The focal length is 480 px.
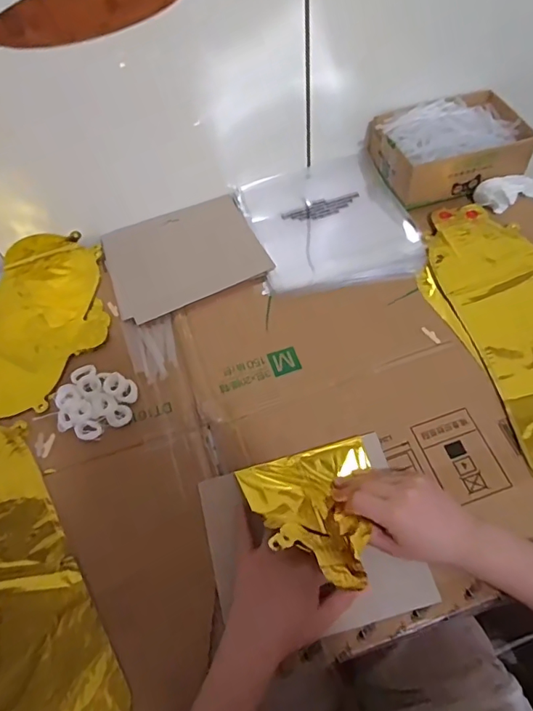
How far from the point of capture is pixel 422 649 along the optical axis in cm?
53.9

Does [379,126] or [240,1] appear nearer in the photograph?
[240,1]

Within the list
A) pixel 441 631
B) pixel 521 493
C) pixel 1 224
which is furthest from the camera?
pixel 1 224

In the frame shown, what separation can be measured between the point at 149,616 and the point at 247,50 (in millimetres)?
650

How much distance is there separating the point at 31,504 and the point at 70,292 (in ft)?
0.960

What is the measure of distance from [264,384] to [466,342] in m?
0.242

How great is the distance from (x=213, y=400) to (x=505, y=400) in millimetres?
320

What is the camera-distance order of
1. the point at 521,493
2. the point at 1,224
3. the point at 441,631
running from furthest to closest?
the point at 1,224
the point at 441,631
the point at 521,493

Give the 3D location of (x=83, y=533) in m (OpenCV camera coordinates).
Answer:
(-0.181, 0.176, 0.481)

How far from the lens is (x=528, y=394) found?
0.520 m

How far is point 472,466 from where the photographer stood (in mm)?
495

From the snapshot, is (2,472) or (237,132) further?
(237,132)

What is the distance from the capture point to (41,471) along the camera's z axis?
0.521 meters

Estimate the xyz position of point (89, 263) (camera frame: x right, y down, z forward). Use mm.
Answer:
(-249, -129, 682)

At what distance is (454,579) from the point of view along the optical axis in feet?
1.464

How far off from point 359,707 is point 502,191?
668 millimetres

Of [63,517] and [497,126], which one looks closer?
[63,517]

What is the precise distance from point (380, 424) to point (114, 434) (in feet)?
0.957

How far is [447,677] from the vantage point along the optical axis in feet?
1.696

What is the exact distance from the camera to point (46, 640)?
0.441 m

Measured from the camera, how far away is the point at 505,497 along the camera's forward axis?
1.567 ft

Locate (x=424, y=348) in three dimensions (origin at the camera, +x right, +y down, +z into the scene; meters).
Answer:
(0.186, -0.008, 0.569)

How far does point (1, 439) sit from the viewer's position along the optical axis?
54.0cm
